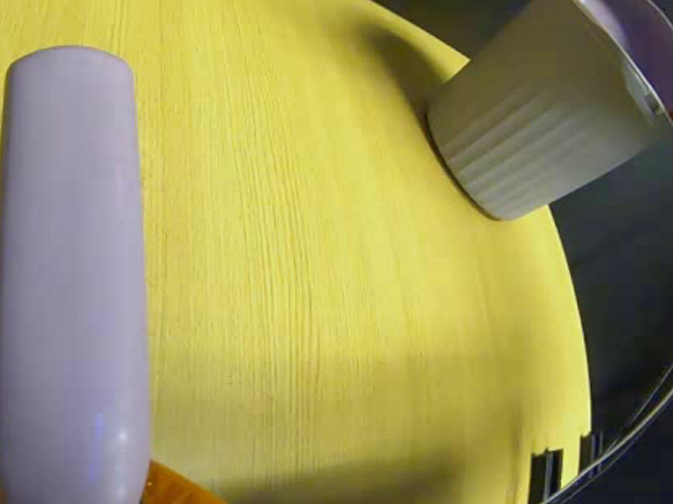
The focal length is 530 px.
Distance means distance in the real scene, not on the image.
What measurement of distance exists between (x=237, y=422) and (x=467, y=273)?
0.294m

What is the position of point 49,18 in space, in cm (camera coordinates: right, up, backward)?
(-18.2, 19.0, -28.8)

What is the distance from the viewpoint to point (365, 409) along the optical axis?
0.336 metres

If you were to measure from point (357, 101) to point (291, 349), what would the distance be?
11.34 inches

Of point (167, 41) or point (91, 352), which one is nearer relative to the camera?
point (91, 352)

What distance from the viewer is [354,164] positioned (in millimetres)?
430

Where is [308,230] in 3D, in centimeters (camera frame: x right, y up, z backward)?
(-1.9, 1.6, -35.8)

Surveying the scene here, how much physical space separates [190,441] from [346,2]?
594 millimetres

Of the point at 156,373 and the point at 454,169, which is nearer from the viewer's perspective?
the point at 156,373

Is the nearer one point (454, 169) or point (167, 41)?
point (167, 41)

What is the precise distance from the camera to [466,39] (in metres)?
0.755

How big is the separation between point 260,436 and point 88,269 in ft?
0.689

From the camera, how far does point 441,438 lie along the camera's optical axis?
1.260 ft

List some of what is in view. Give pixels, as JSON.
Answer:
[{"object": "dustpan", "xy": [639, 33]}, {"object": "garbage bin", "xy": [542, 106]}]

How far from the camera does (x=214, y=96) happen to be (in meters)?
0.355

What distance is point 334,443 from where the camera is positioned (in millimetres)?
308

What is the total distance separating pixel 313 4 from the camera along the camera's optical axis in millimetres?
542

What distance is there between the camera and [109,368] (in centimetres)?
9.2
